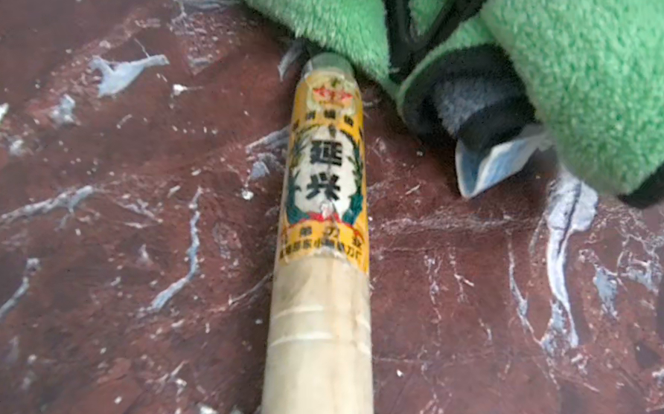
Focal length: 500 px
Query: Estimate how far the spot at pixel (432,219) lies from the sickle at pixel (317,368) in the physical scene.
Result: 7.8 cm.
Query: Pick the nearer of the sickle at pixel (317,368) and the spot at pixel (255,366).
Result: The sickle at pixel (317,368).
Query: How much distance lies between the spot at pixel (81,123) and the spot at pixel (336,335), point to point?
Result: 9.7 cm.
